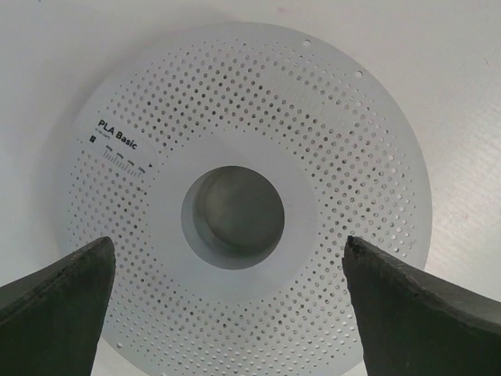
lateral correction for the spool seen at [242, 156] ... right: 0.3 in
forward reach from fingertips to the spool ... 2.4 in
